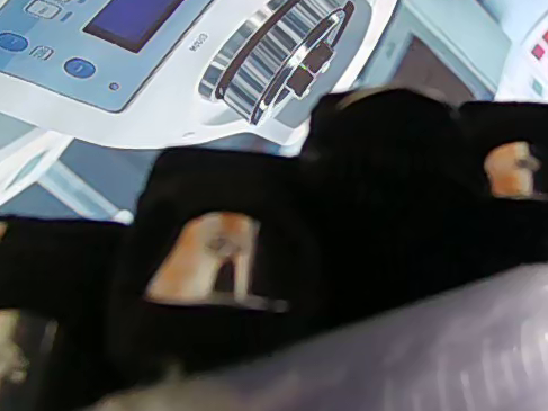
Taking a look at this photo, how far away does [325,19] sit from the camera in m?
0.917

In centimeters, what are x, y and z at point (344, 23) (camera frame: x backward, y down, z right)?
(-94.3, -28.9, 11.3)

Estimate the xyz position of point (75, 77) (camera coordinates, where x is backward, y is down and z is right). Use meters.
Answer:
(-0.684, -0.142, -0.214)

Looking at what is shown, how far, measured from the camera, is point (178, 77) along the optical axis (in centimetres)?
74.9

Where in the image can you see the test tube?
(403, 403)

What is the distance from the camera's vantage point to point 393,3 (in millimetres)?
1028

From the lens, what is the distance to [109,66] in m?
0.707

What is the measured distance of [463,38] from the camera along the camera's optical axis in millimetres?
1125

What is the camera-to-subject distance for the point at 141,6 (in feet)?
2.460

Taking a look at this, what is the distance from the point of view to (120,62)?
0.716 meters

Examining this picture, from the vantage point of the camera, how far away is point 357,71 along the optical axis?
0.921 metres
